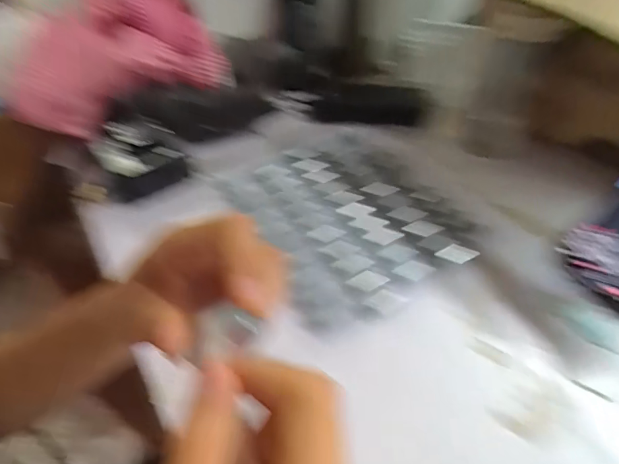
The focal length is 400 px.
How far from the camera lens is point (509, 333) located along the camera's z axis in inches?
12.71

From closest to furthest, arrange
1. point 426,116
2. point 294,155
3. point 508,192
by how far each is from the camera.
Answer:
1. point 508,192
2. point 294,155
3. point 426,116

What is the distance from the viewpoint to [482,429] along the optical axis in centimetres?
27.4

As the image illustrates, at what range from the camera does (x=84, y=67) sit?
20.71 inches

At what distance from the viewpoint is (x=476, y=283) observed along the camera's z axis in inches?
13.80

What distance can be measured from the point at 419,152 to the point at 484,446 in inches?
13.04

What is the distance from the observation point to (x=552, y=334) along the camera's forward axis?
1.044 ft

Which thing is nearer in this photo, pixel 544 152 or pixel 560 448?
pixel 560 448

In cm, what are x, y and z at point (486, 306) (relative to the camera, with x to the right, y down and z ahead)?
(15.6, 6.6, 33.8)

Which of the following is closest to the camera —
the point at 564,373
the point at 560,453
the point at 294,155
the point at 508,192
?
the point at 560,453

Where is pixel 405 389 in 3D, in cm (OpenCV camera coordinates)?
(7.2, 11.7, 29.4)

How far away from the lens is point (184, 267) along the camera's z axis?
188mm

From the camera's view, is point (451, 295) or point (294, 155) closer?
point (451, 295)

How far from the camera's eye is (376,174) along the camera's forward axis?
46.2 centimetres

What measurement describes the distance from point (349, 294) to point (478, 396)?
129mm

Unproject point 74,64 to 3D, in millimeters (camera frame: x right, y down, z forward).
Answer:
(-292, -210, 533)

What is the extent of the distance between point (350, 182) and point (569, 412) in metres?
0.297

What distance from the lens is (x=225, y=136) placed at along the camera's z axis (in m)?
0.525

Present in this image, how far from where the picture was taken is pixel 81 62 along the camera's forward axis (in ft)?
1.729

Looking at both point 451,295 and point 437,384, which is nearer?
point 437,384

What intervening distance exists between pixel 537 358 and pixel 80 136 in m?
0.529

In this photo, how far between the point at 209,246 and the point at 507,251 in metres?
0.304

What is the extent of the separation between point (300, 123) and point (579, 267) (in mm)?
394
